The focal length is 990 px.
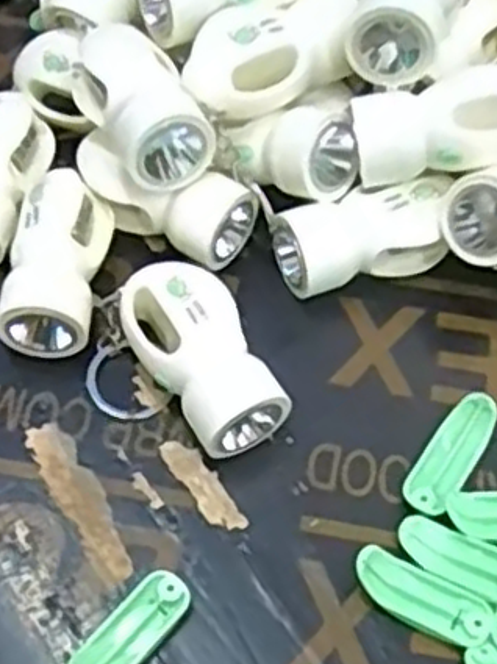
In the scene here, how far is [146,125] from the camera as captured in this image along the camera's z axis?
31.2 centimetres

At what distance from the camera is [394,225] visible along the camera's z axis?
1.100 feet

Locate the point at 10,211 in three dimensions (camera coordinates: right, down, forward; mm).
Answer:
(-82, -41, 339)

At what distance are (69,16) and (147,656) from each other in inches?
9.04

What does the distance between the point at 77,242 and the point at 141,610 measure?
12.3cm

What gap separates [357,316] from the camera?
13.56 inches

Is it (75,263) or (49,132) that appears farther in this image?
(49,132)

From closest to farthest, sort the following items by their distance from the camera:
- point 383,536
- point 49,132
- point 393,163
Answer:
1. point 383,536
2. point 393,163
3. point 49,132

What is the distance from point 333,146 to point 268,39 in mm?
40

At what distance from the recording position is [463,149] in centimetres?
32.5

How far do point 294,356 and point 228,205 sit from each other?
0.055 meters

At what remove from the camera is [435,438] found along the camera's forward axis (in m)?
0.313

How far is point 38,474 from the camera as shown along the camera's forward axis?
308 mm

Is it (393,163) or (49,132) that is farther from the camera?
(49,132)

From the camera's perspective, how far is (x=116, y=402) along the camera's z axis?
322 millimetres

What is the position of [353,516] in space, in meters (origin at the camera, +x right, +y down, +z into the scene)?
(0.033, 0.057, 0.306)

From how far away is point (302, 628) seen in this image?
0.285 metres

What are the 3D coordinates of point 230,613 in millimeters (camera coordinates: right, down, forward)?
(-5, 83, 287)

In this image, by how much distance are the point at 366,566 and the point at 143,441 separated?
0.269 feet

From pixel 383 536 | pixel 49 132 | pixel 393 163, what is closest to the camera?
pixel 383 536

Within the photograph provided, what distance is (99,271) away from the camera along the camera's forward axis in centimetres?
33.8

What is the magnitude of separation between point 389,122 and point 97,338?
0.392 feet
